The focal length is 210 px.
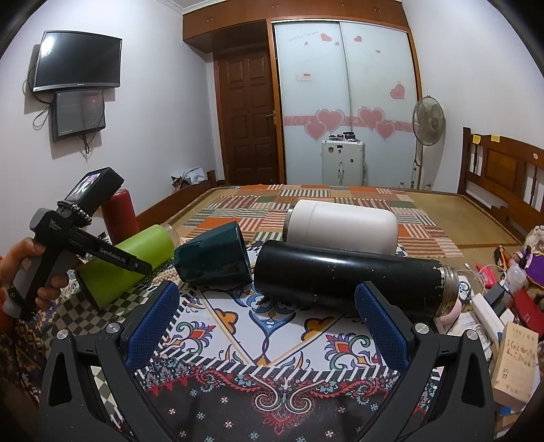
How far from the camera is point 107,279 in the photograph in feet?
0.672

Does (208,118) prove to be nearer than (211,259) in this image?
No

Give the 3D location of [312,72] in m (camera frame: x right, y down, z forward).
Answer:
(0.457, -1.503, 1.633)

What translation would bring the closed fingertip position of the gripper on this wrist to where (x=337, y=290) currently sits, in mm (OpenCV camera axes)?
(62, 21, 43)

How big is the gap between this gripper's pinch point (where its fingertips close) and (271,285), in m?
0.071

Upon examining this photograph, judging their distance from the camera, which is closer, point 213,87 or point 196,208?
point 196,208

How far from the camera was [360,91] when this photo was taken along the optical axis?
5.262 ft

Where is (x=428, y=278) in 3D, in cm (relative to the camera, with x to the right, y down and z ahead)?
(14.3, 4.7, 14.0)

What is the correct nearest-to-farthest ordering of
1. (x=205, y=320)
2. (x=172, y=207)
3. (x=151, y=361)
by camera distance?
(x=151, y=361) < (x=205, y=320) < (x=172, y=207)

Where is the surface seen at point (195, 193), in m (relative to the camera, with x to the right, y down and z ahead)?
(-0.435, -0.196, 1.239)

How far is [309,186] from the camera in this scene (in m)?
1.295

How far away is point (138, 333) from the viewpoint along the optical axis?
0.208 feet

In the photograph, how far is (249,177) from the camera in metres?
2.877

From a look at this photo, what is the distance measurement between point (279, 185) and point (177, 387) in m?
1.302

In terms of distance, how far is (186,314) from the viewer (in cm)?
21.0

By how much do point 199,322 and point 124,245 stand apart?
0.161 m

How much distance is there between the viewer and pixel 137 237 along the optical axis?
0.274 meters

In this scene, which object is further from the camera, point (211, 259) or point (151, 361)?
point (211, 259)

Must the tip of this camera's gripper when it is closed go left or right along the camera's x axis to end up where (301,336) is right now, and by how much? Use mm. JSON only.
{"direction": "right", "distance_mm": 31}

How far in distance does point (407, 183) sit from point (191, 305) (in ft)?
7.702

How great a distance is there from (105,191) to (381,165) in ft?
7.357

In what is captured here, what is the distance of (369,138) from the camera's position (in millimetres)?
1789

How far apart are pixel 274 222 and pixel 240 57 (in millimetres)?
2610

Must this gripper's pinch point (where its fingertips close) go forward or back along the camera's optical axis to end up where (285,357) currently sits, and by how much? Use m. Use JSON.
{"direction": "forward", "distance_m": 0.025}

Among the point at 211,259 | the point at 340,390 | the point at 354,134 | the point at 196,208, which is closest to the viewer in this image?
the point at 340,390

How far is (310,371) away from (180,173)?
222.4 centimetres

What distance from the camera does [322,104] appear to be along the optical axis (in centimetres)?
176.8
